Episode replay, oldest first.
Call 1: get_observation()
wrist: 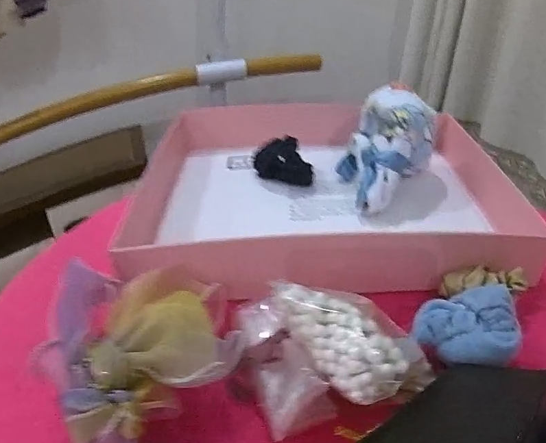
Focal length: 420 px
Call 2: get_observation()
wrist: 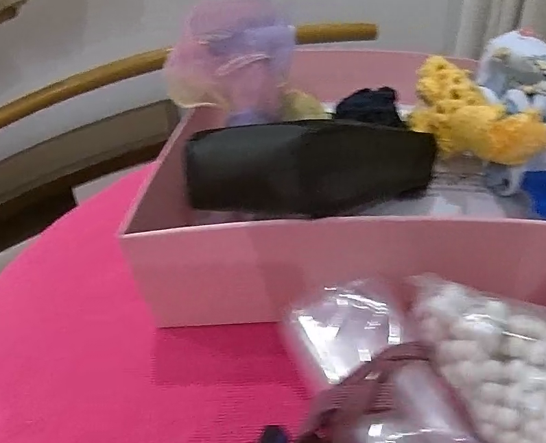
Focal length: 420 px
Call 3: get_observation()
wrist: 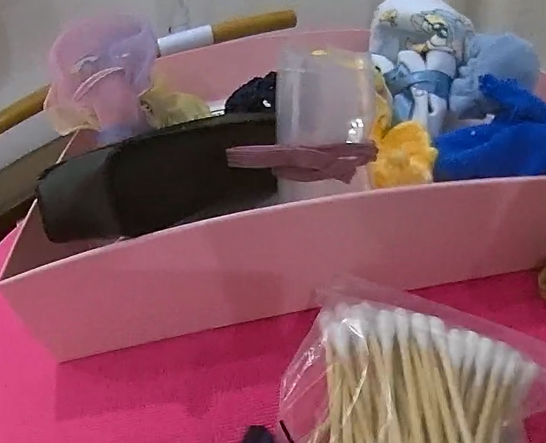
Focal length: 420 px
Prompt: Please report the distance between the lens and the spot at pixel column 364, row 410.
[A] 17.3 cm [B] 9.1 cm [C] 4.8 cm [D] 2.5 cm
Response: B

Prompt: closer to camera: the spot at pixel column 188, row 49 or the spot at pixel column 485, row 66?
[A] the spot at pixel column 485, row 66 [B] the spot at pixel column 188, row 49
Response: A

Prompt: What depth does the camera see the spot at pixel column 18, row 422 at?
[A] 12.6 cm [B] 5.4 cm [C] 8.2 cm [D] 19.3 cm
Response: A

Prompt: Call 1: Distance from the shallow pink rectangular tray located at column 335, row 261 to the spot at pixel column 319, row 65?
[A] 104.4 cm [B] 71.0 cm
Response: A

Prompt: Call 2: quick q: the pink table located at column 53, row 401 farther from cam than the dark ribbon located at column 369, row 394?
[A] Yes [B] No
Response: A

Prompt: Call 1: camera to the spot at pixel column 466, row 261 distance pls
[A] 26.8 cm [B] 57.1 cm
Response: A

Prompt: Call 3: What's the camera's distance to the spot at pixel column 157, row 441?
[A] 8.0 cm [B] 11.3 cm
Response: B

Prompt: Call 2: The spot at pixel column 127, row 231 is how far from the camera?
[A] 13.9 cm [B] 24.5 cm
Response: A

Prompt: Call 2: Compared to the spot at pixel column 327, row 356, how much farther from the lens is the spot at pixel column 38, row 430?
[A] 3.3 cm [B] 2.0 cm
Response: B

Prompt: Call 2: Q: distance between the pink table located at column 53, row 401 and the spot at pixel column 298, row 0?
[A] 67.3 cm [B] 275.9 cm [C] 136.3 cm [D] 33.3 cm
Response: C

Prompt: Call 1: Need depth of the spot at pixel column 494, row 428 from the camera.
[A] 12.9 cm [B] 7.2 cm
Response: A

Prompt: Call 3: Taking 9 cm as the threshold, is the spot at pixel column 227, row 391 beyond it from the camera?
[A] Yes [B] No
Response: A

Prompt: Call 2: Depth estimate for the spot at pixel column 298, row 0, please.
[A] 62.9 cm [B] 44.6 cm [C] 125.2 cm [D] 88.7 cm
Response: C

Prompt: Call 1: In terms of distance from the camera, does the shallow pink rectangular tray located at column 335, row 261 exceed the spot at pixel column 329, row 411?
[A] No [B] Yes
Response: B

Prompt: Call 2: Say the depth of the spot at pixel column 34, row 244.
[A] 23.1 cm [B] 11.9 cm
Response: A

